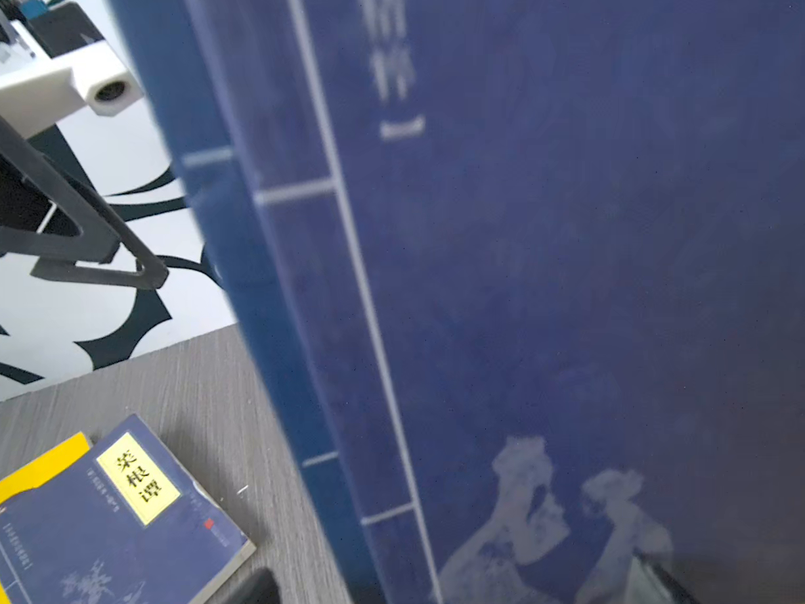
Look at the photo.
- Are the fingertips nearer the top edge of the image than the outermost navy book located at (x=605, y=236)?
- No.
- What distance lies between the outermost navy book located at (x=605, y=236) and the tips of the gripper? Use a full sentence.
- The gap from the gripper tips to the outermost navy book located at (x=605, y=236) is around 7.4 centimetres.
